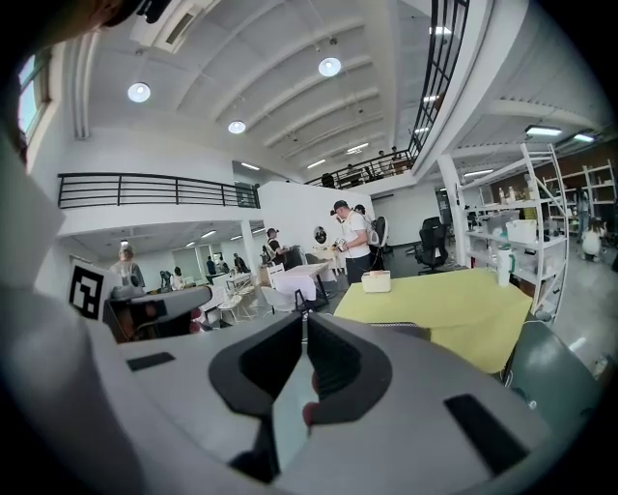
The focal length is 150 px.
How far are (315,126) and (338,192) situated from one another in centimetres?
424.1

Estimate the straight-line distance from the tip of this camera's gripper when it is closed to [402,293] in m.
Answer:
1.085

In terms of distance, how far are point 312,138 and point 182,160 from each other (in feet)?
19.380

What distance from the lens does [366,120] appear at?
5305mm

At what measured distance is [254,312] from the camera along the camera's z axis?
275.8cm

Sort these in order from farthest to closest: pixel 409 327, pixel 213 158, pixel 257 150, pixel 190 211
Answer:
pixel 257 150
pixel 213 158
pixel 190 211
pixel 409 327

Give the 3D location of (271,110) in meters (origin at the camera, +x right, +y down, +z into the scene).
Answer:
(-1.338, -5.000, 4.373)

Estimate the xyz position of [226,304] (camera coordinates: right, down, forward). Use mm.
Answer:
(-1353, 1054, 2160)

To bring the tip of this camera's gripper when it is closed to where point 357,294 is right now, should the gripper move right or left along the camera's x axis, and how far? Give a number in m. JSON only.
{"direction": "right", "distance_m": 0.409}

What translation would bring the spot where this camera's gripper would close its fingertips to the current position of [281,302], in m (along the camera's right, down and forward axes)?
(-0.311, 0.706, 1.621)

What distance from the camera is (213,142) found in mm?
4138

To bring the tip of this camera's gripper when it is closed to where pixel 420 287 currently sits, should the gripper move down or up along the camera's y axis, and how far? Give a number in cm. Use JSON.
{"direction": "down", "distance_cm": 28.1}

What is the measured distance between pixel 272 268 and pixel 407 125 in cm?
825.3

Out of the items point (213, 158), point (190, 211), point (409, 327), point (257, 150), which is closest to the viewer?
point (409, 327)

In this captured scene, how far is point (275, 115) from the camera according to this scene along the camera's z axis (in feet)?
15.562

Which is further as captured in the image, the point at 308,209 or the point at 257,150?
the point at 257,150

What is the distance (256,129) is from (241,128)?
86.59 inches

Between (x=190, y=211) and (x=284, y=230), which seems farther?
(x=284, y=230)

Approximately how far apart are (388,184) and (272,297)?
17.361 ft

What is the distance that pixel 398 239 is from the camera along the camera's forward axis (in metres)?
5.720

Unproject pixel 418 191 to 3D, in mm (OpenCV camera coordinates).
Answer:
(4627, -2053, 4990)

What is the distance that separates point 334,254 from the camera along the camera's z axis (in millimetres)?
4183

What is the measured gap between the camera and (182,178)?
3.144 meters

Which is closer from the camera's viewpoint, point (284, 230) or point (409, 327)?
point (409, 327)

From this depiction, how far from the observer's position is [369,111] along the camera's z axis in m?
4.894

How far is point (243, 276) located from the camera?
187.38 inches

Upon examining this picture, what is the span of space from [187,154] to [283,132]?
163.20 inches
